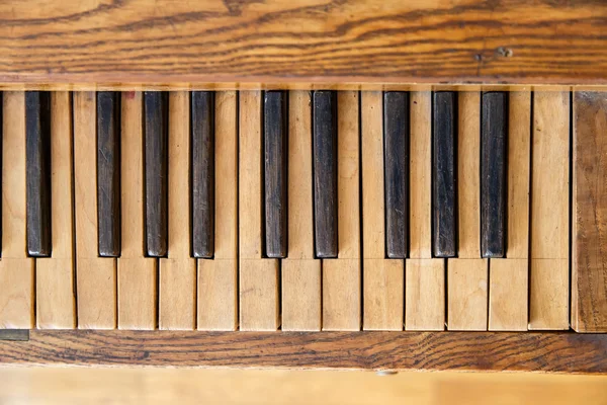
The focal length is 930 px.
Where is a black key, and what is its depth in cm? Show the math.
Location: (326, 173)
Opposite edges: (324, 90), (326, 256)
Size in pixels = √((326 - 324)² + (256 - 90)²) = 166 px
Actual size ≈ 9.5 cm
Distance = focal length × actual size / size in pixels = 930 × 9.5 / 166 = 53.2 cm
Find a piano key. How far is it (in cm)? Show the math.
Location: (348, 225)
Opposite edges: (342, 328), (350, 91)
Size in pixels = √((350 - 342)² + (328 - 91)²) = 237 px
Actual size ≈ 13.6 cm
Distance = focal length × actual size / size in pixels = 930 × 13.6 / 237 = 53.4 cm
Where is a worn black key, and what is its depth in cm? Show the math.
Location: (203, 172)
Opposite edges: (201, 91), (203, 257)
Size in pixels = √((203 - 201)² + (257 - 91)²) = 166 px
Actual size ≈ 9.5 cm
Distance = focal length × actual size / size in pixels = 930 × 9.5 / 166 = 53.2 cm
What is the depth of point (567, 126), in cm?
52.7
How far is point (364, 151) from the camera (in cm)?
53.3
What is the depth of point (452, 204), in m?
0.530
